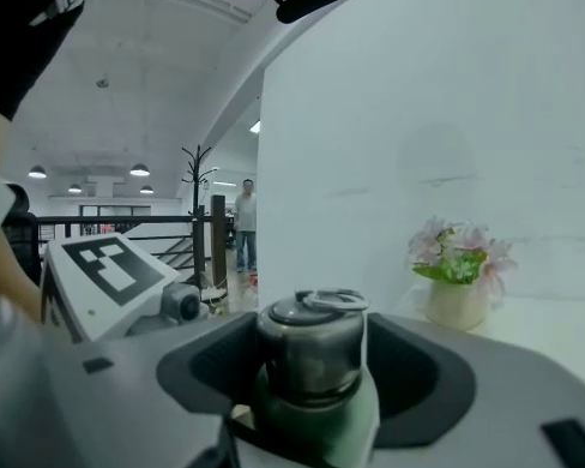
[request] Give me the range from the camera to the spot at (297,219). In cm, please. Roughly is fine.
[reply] 83 cm from the camera.
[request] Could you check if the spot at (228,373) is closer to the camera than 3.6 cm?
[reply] no
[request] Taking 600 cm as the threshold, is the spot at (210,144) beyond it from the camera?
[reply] no
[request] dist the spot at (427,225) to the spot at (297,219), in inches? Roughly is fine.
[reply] About 24 in apart.
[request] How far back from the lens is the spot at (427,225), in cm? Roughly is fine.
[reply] The spot at (427,225) sits about 26 cm away.
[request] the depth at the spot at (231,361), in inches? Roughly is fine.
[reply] Maybe 3 in.
